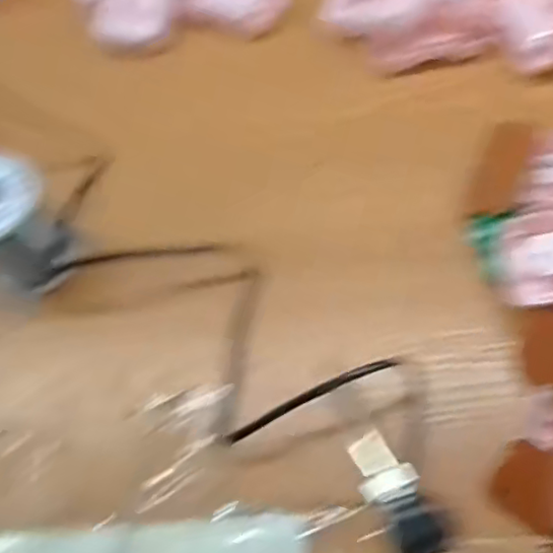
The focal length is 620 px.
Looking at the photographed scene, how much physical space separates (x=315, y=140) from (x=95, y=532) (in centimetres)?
29.4

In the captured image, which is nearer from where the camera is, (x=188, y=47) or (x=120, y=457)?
(x=120, y=457)

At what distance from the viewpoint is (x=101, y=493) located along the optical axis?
35.2 cm

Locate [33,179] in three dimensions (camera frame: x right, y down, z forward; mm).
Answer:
(-142, -59, 404)

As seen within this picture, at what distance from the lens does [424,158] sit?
448 millimetres

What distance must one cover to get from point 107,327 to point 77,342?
0.019 meters

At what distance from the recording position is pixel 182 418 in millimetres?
362

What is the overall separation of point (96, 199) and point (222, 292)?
0.113 meters

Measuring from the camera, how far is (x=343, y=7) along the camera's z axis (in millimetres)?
477

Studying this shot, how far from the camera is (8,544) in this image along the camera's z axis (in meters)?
0.344

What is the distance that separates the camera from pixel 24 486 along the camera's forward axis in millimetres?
365

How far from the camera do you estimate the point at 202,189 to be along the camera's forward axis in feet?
1.491

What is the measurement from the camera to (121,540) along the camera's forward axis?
1.092ft

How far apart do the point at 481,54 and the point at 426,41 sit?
0.042 meters

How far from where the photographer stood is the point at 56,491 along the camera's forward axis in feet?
1.186

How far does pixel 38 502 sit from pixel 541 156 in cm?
36.0

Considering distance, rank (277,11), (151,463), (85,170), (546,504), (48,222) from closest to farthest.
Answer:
1. (546,504)
2. (151,463)
3. (48,222)
4. (85,170)
5. (277,11)

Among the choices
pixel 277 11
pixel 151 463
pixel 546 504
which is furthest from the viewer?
pixel 277 11

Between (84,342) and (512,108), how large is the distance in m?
0.331

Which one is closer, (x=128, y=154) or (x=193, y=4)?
(x=128, y=154)

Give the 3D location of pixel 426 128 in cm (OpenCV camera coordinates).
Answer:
(11.4, -11.1, 45.3)

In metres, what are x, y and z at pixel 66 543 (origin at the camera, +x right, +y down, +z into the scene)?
(-0.103, 0.136, 0.339)

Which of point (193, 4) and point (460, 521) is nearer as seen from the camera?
point (460, 521)
